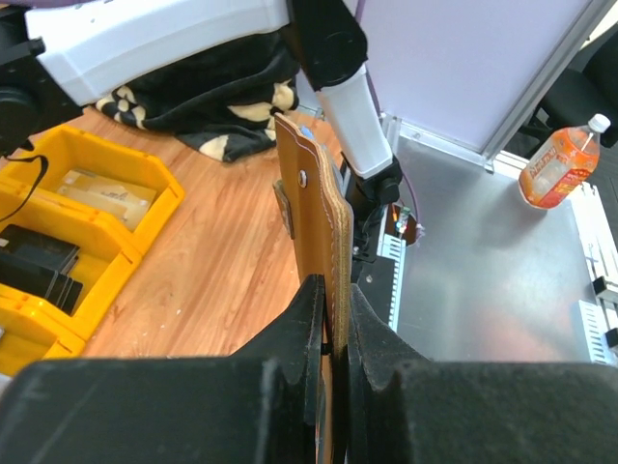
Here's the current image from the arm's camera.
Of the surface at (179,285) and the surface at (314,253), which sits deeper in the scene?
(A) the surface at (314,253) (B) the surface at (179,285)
(B)
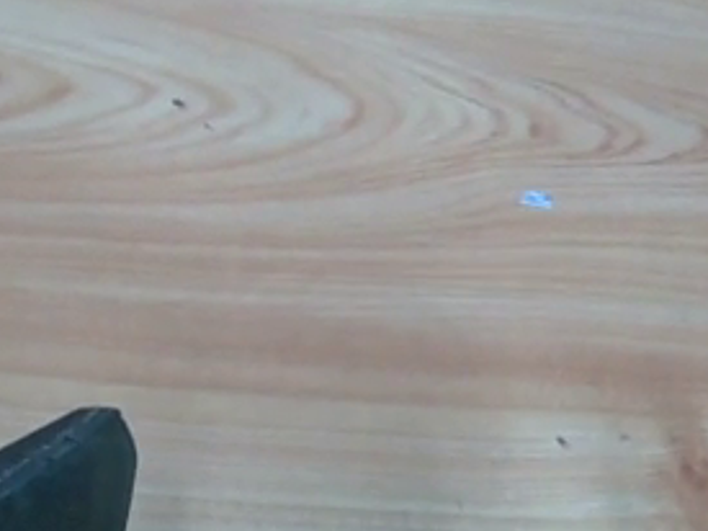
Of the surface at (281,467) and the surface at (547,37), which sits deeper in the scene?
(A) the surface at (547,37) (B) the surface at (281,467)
(A)
